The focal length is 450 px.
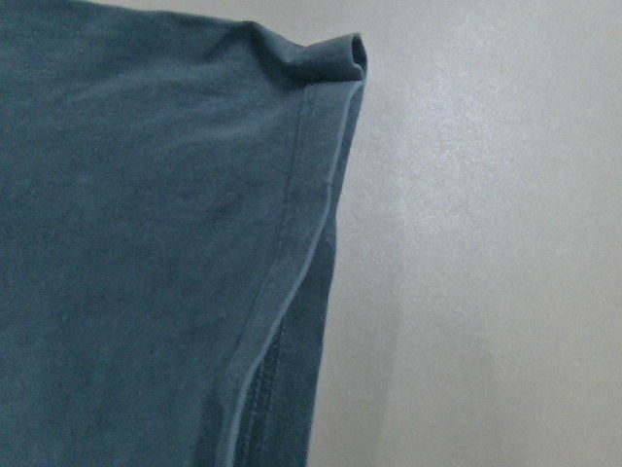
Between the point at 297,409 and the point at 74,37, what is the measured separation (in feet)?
0.556

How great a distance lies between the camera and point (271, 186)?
0.553 feet

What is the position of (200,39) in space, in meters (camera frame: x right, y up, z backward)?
(-0.047, 0.080, -0.187)

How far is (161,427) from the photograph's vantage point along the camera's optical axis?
143 mm

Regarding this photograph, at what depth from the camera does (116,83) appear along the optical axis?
179mm

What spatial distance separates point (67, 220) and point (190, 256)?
0.044 m

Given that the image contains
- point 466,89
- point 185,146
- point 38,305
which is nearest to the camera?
point 38,305

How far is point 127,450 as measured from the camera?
141 mm

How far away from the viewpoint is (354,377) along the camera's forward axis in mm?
164

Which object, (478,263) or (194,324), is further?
(478,263)

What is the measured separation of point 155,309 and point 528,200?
0.154 metres

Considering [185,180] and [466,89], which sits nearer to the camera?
[185,180]

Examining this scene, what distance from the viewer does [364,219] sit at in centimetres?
18.0

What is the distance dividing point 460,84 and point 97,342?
178 millimetres

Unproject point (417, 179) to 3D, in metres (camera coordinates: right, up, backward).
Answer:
(0.044, 0.022, -0.186)

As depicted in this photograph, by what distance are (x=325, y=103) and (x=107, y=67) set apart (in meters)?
0.089

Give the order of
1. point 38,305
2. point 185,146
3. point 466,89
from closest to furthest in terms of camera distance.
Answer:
point 38,305 → point 185,146 → point 466,89

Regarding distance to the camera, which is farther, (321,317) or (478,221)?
(478,221)

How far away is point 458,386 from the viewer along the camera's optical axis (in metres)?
0.168

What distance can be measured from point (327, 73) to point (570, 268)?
12.7cm

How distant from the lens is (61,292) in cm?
15.1

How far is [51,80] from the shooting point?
6.96 inches

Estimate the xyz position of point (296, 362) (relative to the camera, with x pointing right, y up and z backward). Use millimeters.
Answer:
(-5, -44, -153)
